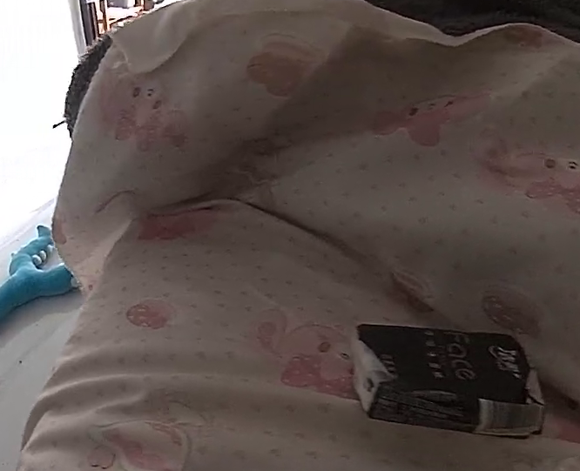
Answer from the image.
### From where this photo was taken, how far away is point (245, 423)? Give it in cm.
19

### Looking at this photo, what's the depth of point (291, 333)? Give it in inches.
9

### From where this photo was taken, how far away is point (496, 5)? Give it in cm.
28

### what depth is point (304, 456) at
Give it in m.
0.18

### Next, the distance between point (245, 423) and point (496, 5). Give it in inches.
10

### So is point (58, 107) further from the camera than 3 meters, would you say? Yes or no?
no

